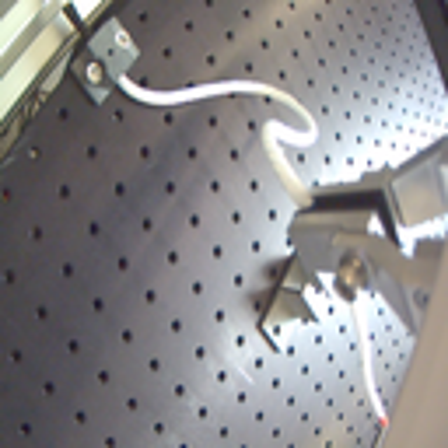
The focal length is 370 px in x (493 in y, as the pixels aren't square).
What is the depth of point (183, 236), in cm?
23.6
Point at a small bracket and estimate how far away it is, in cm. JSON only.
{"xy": [110, 54], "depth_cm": 20.0}
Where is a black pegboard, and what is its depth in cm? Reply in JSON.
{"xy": [145, 250], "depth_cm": 22.1}
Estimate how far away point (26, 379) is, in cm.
18.0
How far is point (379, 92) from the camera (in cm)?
36.5
